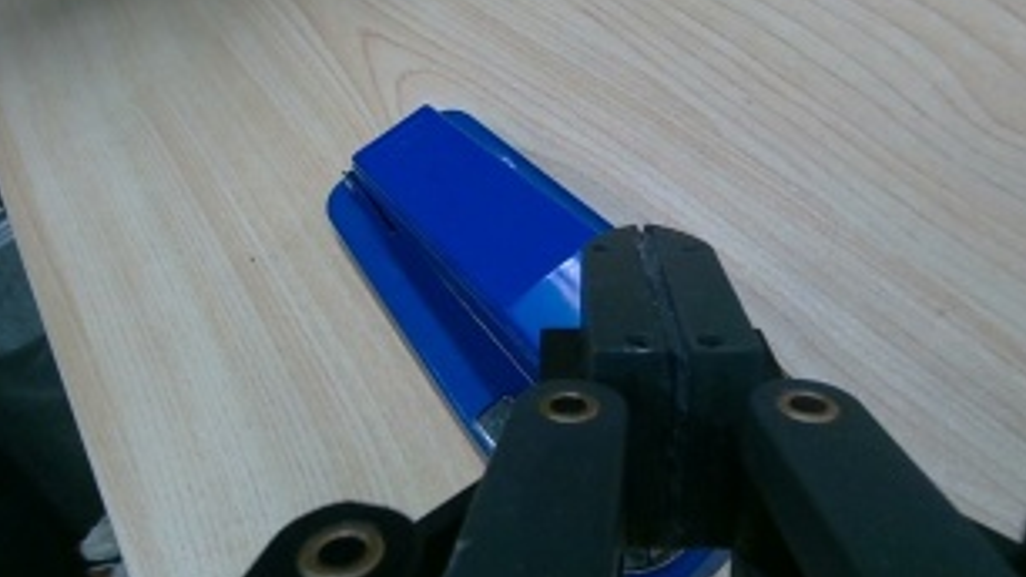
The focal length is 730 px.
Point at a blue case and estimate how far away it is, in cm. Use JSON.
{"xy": [464, 233], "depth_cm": 16.6}
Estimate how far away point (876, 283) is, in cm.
16.4
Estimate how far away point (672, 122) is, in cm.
20.2
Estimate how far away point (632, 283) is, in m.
0.094
